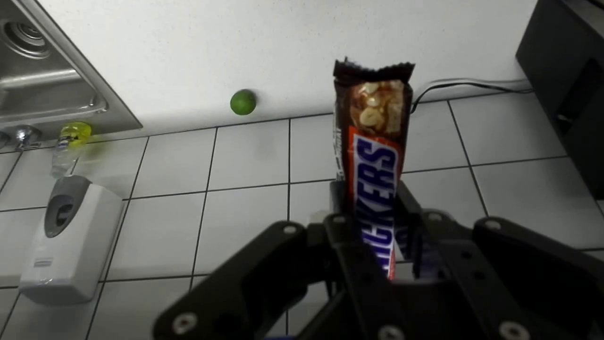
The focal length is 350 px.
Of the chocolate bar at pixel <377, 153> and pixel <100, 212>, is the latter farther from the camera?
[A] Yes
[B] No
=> A
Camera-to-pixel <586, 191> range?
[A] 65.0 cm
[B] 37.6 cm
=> A
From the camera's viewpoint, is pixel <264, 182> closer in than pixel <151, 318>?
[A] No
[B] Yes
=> A
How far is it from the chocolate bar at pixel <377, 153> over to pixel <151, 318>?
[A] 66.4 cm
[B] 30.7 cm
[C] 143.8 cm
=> A
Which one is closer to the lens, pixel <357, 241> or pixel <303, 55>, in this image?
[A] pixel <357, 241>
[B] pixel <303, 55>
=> A
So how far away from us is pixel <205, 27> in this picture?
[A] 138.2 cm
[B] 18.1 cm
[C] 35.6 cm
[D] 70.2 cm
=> D
